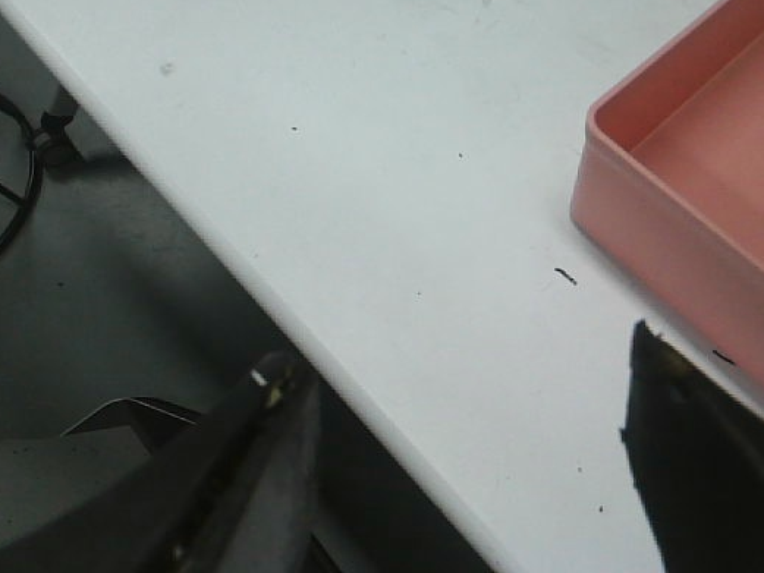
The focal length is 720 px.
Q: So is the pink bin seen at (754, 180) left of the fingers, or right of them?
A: right
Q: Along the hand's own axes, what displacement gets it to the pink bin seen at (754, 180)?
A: 7.3 inches right, 3.0 inches down, 13.4 inches forward
